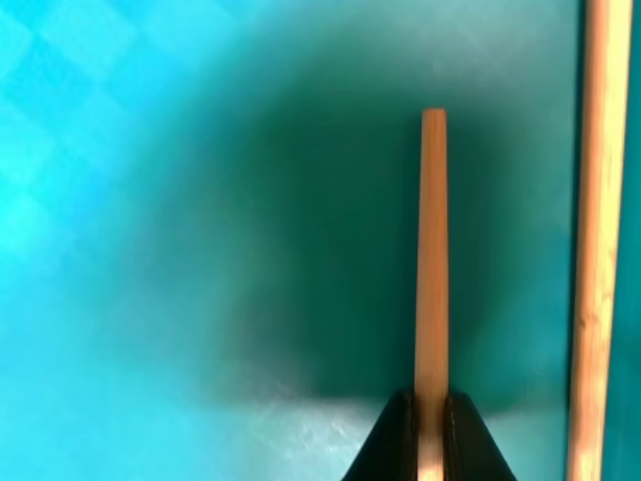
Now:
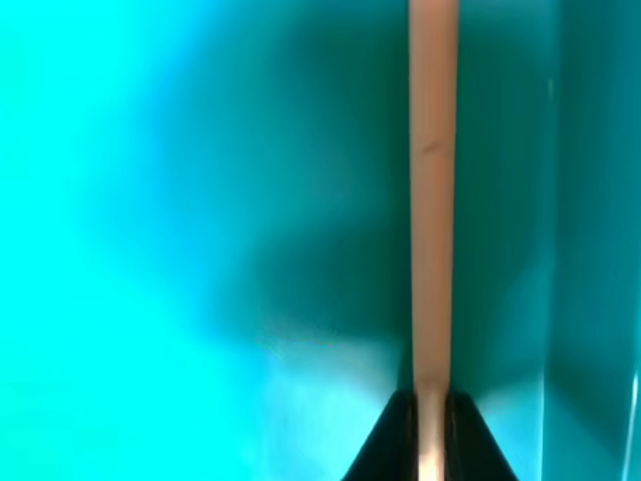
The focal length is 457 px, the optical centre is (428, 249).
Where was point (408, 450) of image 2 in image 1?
on the gripper
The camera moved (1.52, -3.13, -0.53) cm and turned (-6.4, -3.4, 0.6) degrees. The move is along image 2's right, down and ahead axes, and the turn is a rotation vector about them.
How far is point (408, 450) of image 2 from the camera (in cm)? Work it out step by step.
Match in image 1: it moves with the camera, so can't triangulate
Estimated depth ≈ 6.8 cm
